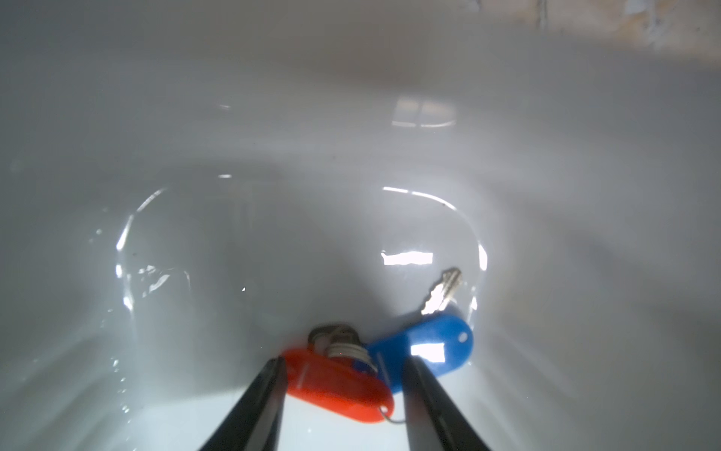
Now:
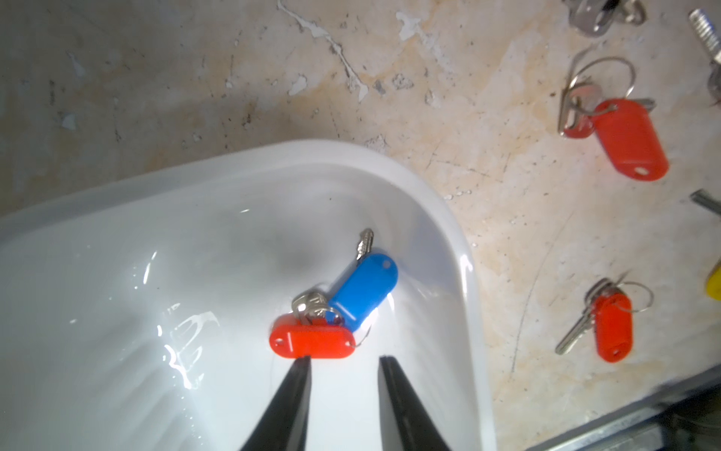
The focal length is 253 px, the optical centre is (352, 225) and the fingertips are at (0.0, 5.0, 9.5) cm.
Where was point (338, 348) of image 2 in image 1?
[360, 408]
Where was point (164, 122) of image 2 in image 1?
out of view
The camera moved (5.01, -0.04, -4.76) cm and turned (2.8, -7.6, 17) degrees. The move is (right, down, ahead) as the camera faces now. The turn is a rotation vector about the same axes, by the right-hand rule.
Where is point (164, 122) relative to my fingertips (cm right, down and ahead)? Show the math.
In image 1: out of view, so can't triangulate
Estimated depth ≈ 12.2 cm
Right of the camera ≈ -9.1 cm
Down from the camera ≈ -4.7 cm
From the fingertips = (right, down, depth) - fingertips = (-9.1, -4.7, 12.2) - (0.0, 5.0, 9.5) = (-9.1, -9.7, 2.7) cm
If I closed now, would that point be between the fingertips? no
